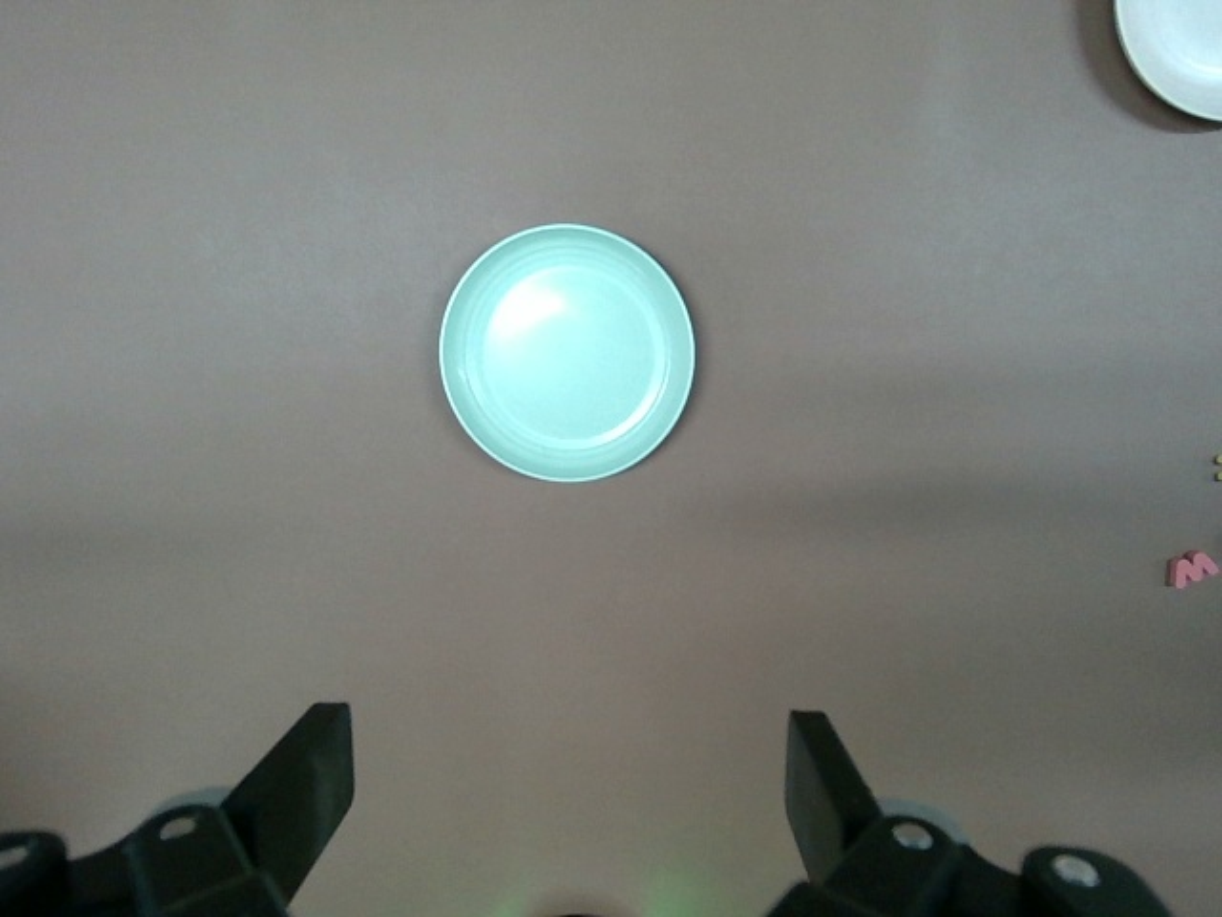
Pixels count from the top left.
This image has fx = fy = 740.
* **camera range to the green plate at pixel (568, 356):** 59.6 centimetres
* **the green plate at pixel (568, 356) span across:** 20.0 centimetres
